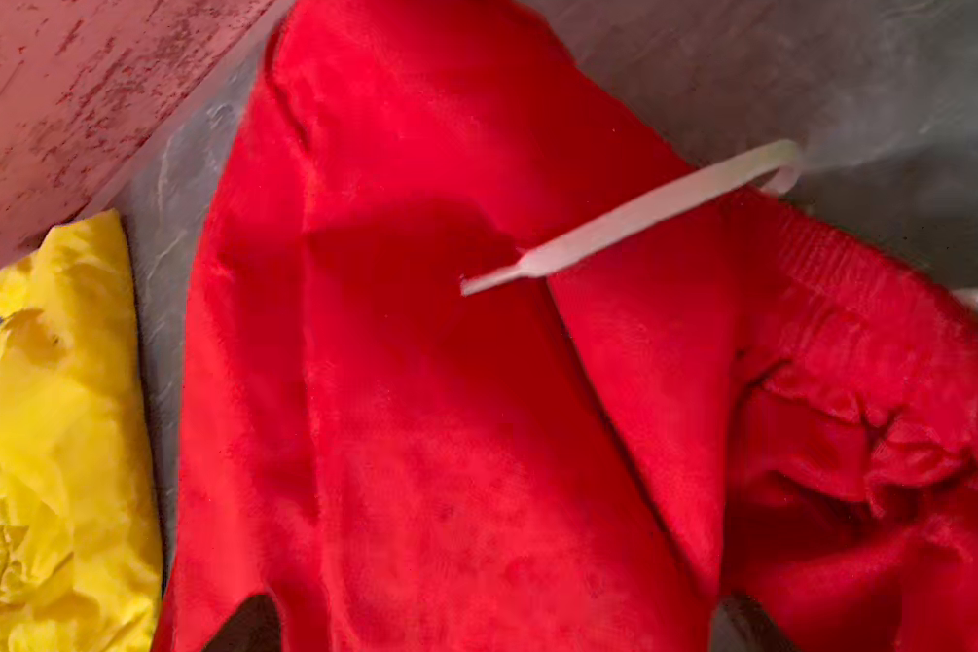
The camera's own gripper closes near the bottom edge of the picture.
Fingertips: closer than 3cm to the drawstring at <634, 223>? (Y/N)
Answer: N.
